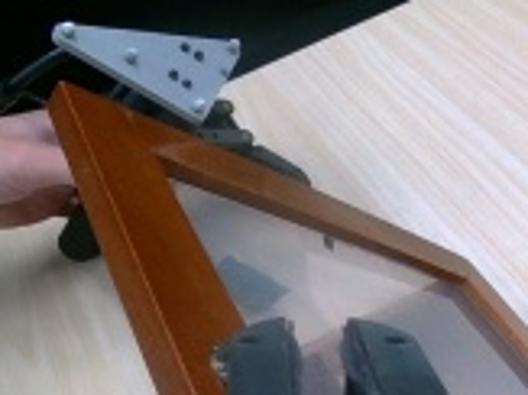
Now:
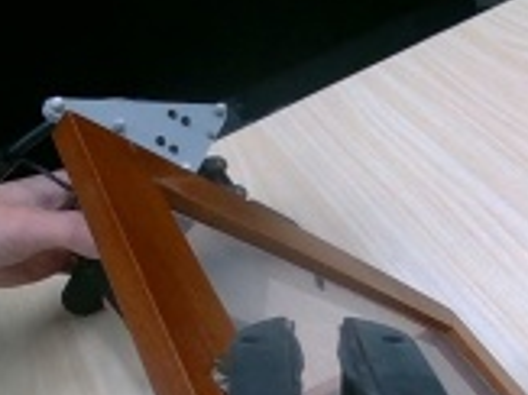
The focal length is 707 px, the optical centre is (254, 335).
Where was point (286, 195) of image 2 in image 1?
[290, 144]
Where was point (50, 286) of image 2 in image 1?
[46, 229]
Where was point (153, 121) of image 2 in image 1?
[166, 54]
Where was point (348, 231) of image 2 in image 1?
[354, 182]
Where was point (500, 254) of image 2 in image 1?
[509, 208]
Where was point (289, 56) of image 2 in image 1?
[283, 9]
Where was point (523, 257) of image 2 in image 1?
out of view
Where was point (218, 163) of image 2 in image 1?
[226, 106]
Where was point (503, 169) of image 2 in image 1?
[513, 123]
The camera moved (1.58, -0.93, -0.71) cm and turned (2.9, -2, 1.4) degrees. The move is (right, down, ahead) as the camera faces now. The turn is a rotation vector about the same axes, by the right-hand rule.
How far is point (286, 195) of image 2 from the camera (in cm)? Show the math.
Same point in image 1: (290, 144)
Lens distortion: small
With the camera's turn undone = (290, 144) rotated by (-2.9, 2, -1.4) degrees = (310, 180)
Parallax in x = 310 − 286 = 24 px
Pixels from centre = 310 − 254 = 56 px
Depth = (focal length × move right − pixels from centre × move ahead) / parallax = (707 × 1.58 − 56 × (-0.71)) / 24 = (1117.06 − (-39.76)) / 24 = 1156.82 / 24 = 48.2 cm
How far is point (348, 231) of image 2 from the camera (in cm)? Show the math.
Same point in image 1: (354, 182)
Lens distortion: small
With the camera's turn undone = (354, 182) rotated by (-2.9, 2, -1.4) degrees = (375, 216)
Parallax in x = 375 − 348 = 27 px
Pixels from centre = 375 − 254 = 121 px
Depth = (focal length × move right − pixels from centre × move ahead) / parallax = (707 × 1.58 − 121 × (-0.71)) / 27 = (1117.06 − (-85.91)) / 27 = 1202.97 / 27 = 44.6 cm
